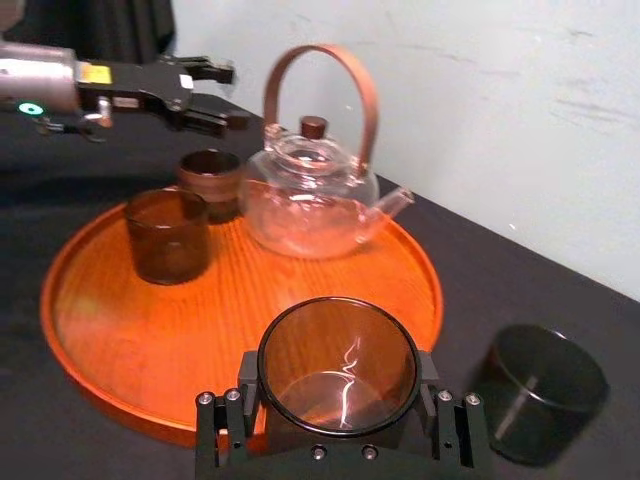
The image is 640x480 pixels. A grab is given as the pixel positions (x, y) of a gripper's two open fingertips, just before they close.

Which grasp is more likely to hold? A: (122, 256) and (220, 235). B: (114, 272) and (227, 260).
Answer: A

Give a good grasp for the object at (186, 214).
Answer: [[114, 241], [221, 231]]

